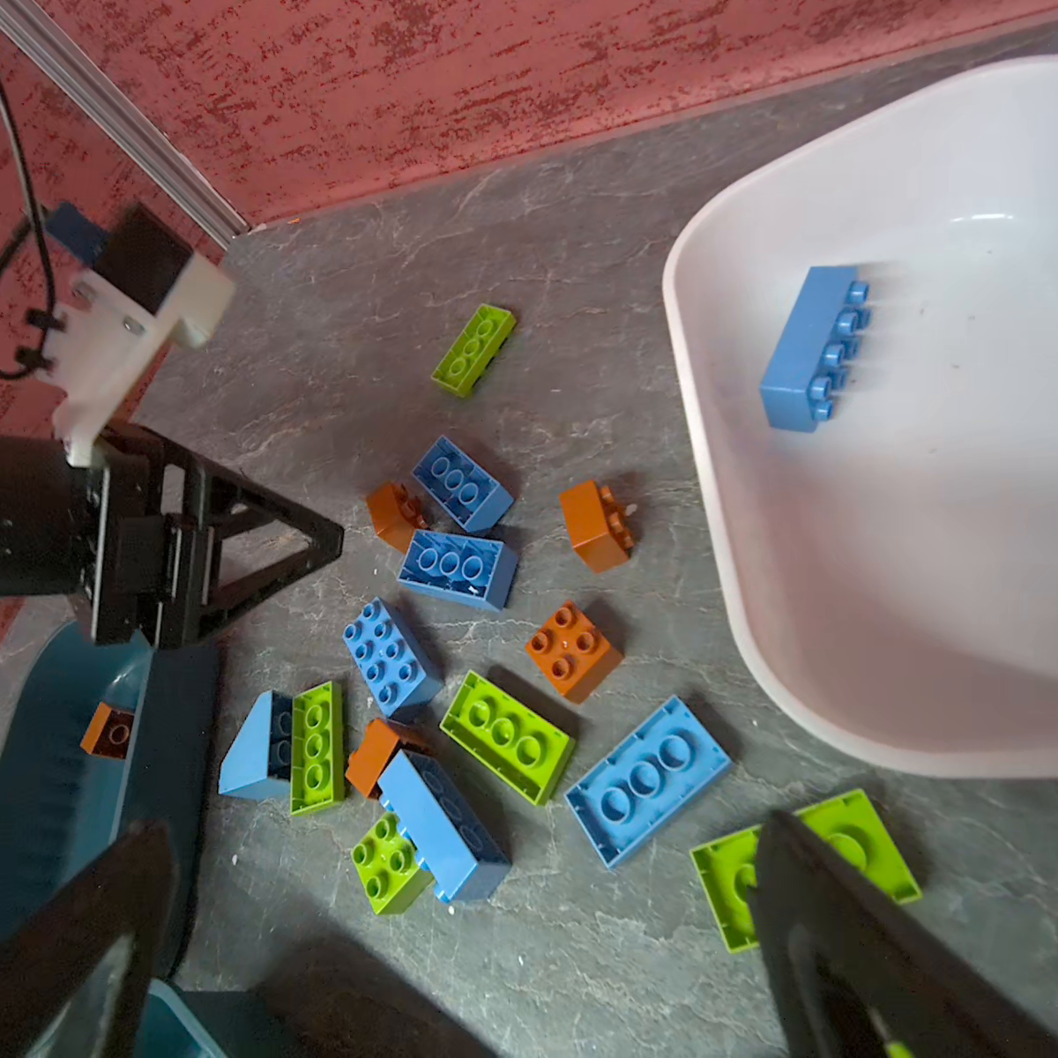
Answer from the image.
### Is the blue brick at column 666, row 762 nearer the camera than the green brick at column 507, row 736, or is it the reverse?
Looks like the blue brick.

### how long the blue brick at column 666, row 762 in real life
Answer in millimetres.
65 mm or so.

